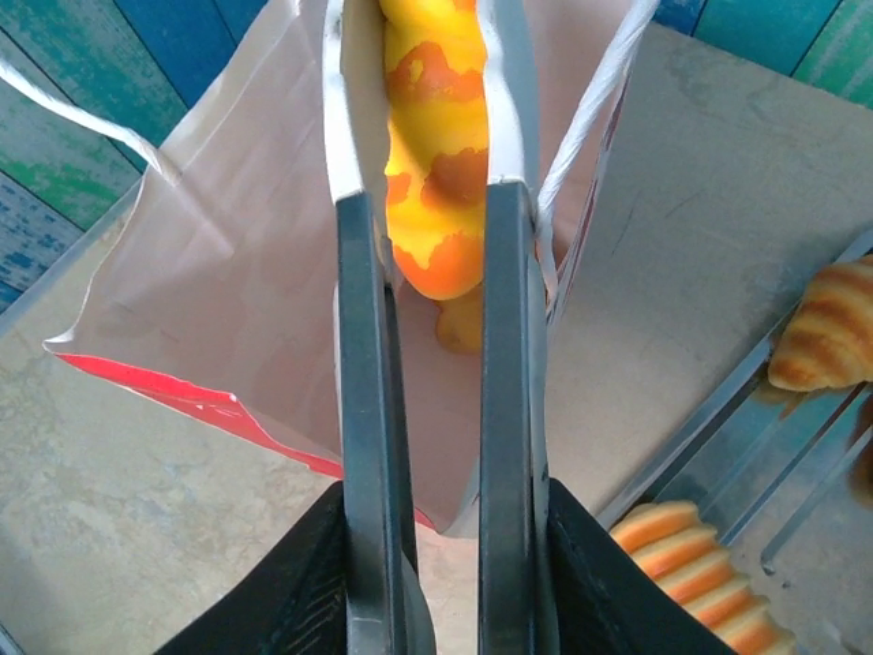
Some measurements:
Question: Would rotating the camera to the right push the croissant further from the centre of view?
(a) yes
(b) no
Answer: b

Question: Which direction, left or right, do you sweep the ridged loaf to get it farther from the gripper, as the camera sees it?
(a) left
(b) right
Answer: b

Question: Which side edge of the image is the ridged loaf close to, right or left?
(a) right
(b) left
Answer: a

